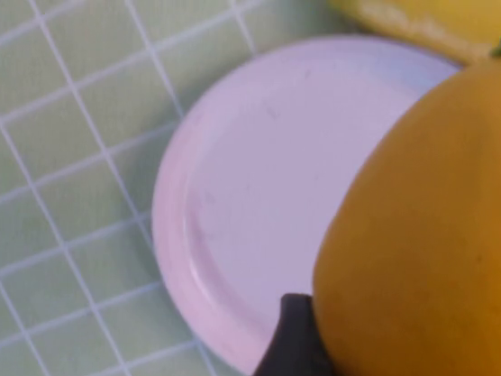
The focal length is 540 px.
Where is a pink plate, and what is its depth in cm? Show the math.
Pixel: (243, 197)
Edge pixels: (178, 310), (359, 37)
Size in pixels = √((359 - 178)² + (310 - 37)²) = 328 px
True size ≈ 15.7 cm
Depth = focal length · true size / size in pixels = 540 · 15.7 / 328 = 25.8 cm
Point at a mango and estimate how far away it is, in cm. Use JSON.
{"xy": [441, 244], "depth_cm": 8.4}
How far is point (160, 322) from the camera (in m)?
0.305
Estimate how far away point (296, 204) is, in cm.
27.6
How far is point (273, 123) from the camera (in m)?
0.271
